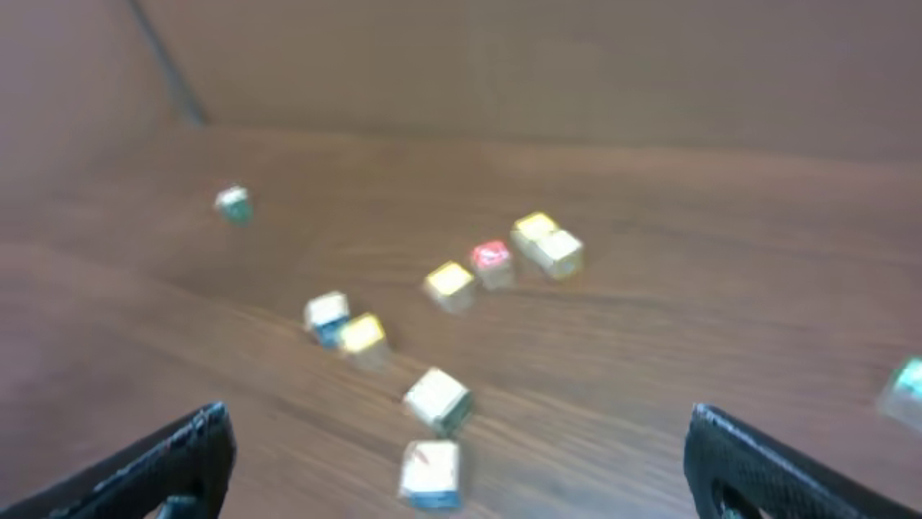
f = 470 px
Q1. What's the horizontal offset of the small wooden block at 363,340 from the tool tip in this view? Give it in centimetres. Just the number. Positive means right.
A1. -7.8

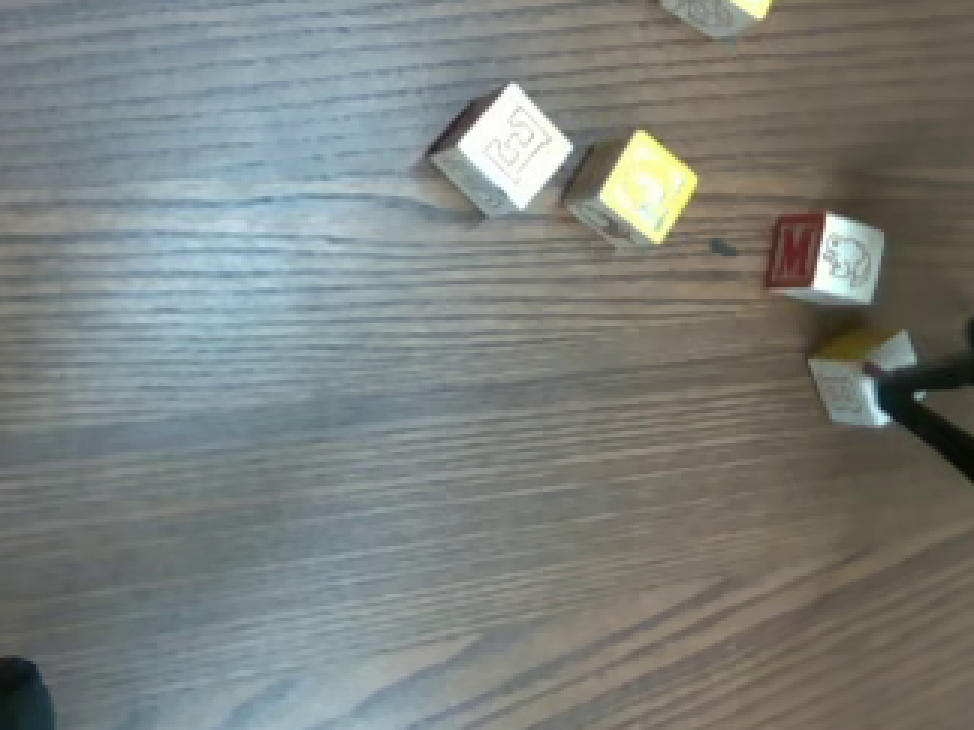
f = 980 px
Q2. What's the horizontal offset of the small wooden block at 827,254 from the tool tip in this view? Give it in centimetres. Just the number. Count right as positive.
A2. +10.7

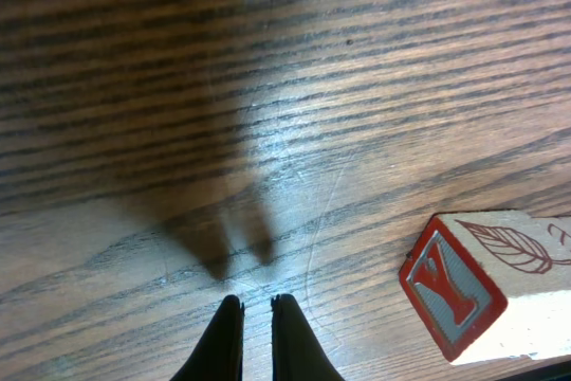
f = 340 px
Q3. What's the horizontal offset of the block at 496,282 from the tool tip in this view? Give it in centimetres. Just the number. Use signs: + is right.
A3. +5.8

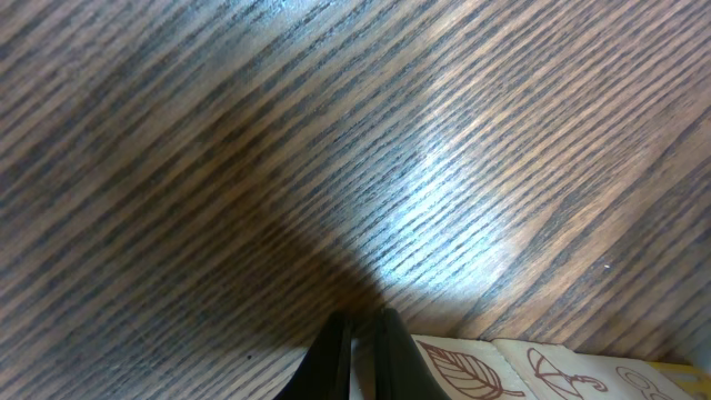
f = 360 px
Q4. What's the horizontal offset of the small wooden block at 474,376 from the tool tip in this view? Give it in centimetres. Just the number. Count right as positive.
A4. +3.0

